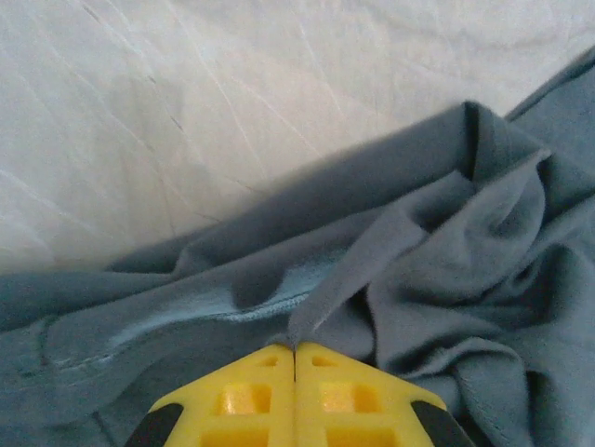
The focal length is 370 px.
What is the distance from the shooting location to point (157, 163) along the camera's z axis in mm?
127

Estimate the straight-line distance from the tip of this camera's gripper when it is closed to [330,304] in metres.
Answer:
0.033

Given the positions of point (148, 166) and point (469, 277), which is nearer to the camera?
point (148, 166)

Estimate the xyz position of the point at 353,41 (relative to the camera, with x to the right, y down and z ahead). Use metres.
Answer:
(0.024, -0.071, 0.142)

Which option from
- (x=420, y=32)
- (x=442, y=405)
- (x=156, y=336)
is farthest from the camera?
(x=420, y=32)

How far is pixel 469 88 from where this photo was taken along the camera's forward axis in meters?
0.169

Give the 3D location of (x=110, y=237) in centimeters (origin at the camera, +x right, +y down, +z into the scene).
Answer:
(-6.4, 0.4, 12.7)

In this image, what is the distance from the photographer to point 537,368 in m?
0.158

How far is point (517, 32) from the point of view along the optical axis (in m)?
0.170

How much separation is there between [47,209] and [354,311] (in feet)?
0.375

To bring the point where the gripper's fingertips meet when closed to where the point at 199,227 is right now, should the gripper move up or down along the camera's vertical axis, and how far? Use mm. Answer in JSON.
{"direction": "up", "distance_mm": 34}

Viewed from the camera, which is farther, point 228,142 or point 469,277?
point 469,277

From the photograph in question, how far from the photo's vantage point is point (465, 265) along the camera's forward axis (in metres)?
0.152

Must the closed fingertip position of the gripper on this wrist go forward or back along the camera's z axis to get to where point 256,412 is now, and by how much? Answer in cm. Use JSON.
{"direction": "back", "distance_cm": 2.0}

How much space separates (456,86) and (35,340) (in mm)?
194

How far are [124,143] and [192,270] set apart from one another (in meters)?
0.049

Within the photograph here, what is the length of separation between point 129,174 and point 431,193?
117 millimetres

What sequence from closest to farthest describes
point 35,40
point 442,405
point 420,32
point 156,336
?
point 442,405 < point 35,40 < point 156,336 < point 420,32

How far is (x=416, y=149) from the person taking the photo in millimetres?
161

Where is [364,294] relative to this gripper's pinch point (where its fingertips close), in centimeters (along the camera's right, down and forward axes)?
(2.7, -0.8, 4.9)

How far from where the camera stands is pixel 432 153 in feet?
0.536

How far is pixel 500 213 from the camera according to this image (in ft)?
0.507

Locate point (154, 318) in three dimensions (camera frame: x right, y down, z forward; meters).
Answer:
(-0.047, 0.032, 0.124)

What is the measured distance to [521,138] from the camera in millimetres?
159

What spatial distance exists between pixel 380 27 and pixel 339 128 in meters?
0.043

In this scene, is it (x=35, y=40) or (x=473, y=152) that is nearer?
(x=35, y=40)
